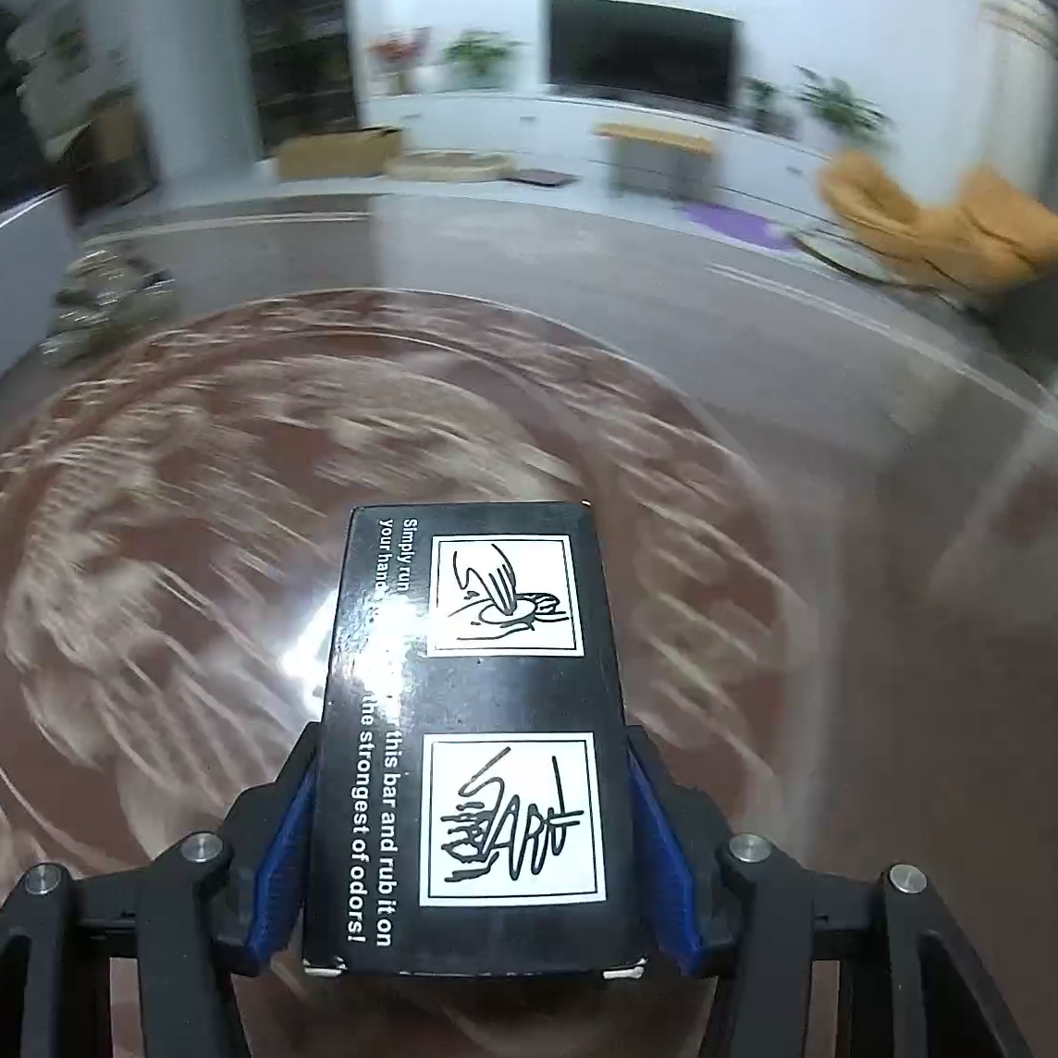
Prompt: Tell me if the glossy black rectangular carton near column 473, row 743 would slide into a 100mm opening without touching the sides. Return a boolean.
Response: true

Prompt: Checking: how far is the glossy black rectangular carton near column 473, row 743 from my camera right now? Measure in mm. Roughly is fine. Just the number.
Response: 106

